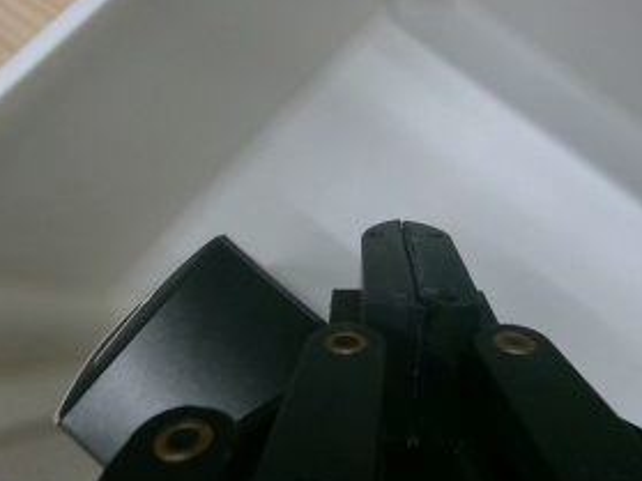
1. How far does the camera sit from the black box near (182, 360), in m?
0.110 m
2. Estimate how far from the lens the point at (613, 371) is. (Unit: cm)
14.8 cm
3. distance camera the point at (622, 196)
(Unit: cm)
15.9 cm
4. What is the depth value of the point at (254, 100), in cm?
15.5 cm
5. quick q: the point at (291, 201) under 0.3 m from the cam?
Yes
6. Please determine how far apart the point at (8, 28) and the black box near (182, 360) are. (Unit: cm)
14.9 cm
